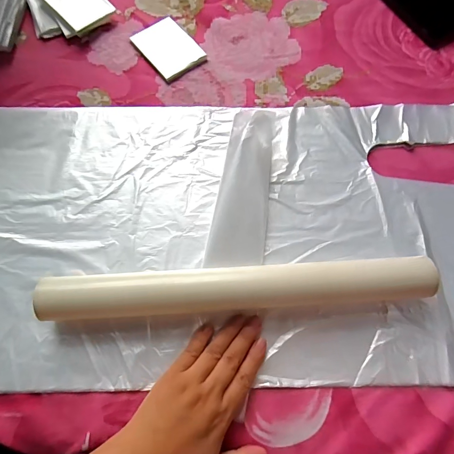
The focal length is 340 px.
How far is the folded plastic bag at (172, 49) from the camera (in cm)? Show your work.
Opposite edges: (148, 26), (188, 70)
Actual size ≈ 7.6 cm
Size in pixels = sqrt((188 - 148)^2 + (70 - 26)^2) = 59 px
Depth = focal length * actual size / size in pixels = 340 * 7.6 / 59 = 43.8 cm
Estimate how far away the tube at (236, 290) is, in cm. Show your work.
Opposite edges: (33, 301), (439, 277)
Actual size ≈ 38.1 cm
Size in pixels = sqrt((439 - 33)^2 + (301 - 277)^2) = 407 px
Depth = focal length * actual size / size in pixels = 340 * 38.1 / 407 = 31.8 cm
